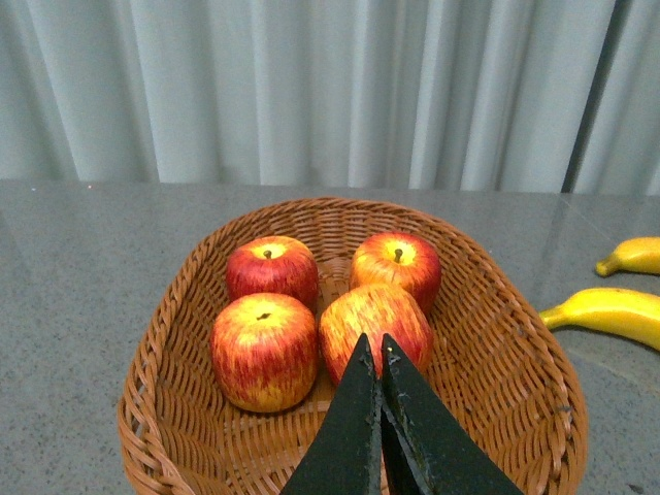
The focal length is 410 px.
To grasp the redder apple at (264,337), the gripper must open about 0.063 meters.
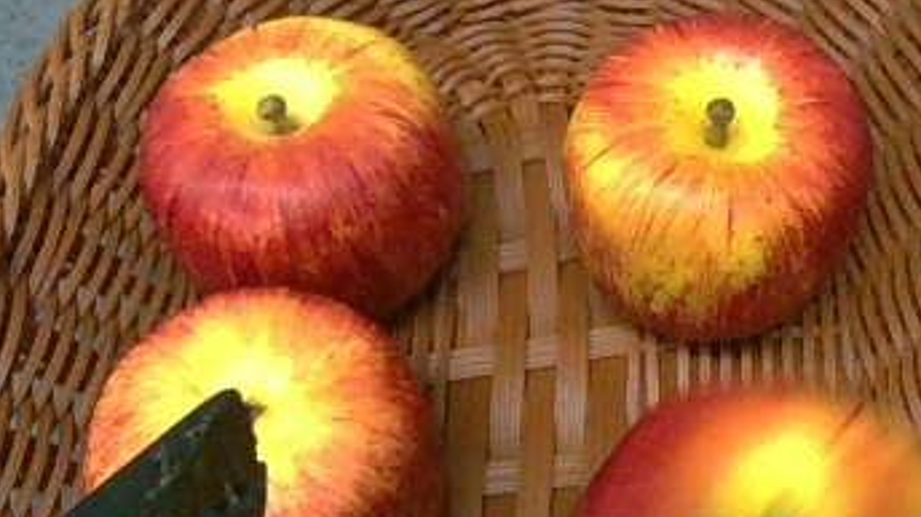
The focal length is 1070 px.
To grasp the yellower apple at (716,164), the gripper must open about 0.066 meters.
